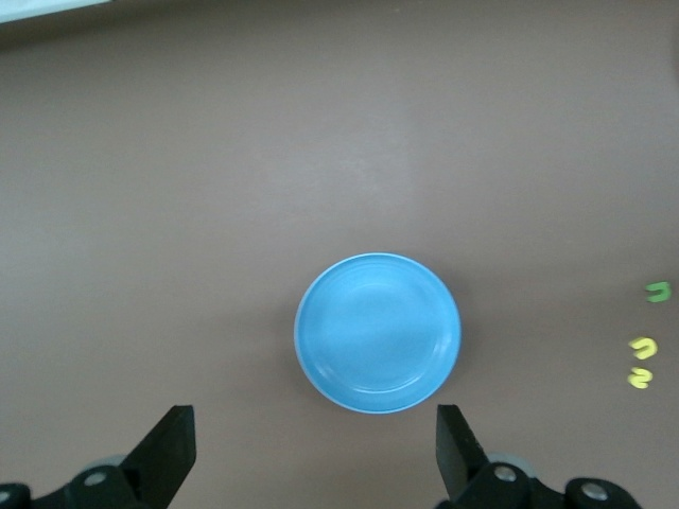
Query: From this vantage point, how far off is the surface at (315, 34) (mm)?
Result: Its depth is about 491 millimetres.
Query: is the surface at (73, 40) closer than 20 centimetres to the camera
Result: Nope
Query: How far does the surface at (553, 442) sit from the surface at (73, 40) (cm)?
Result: My estimate is 78.2 centimetres.
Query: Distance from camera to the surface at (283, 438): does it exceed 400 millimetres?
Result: Yep
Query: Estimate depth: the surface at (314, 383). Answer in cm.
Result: Looks like 50.2 centimetres.
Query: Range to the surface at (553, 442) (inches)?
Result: Somewhere near 20.5 inches.
